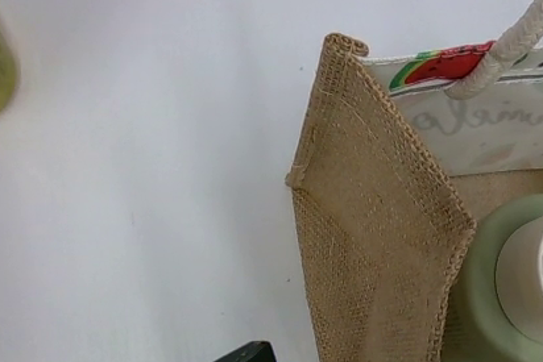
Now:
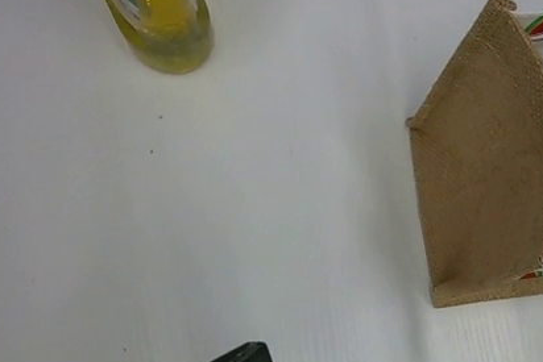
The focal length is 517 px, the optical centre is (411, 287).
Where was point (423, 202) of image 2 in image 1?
[311, 281]
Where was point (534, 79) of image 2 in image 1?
[406, 156]
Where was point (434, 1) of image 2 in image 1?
[324, 22]
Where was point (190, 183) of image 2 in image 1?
out of view
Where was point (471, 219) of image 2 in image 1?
[363, 313]
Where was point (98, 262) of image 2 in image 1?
out of view
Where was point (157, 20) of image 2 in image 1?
out of view
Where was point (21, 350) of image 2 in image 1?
out of view
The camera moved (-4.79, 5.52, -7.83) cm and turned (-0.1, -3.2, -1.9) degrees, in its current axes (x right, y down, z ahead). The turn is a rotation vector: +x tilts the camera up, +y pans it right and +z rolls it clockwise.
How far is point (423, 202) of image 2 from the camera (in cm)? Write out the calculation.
Match in image 1: (311, 281)
Lens distortion: small
Corrected for the turn = (311, 281) rotated by (0.1, 3.2, 1.9) degrees = (341, 277)
Shift in x = 341 − 423 = -82 px
Pixels from centre = 341 − 411 = -70 px
Depth = (focal length × move right − pixels from centre × move ahead) / shift = (517 × (-4.79) − (-70) × (-7.83)) / (-82) = (-2476.43 − 548.1) / (-82) = -3024.53 / (-82) = 36.9 cm
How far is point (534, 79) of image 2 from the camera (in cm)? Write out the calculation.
Match in image 1: (406, 156)
Lens distortion: small
Corrected for the turn = (406, 156) rotated by (0.1, 3.2, 1.9) degrees = (439, 155)
Shift in x = 439 − 534 = -95 px
Pixels from centre = 439 − 411 = 28 px
Depth = (focal length × move right − pixels from centre × move ahead) / shift = (517 × (-4.79) − 28 × (-7.83)) / (-95) = (-2476.43 − (-219.24)) / (-95) = -2257.19 / (-95) = 23.8 cm
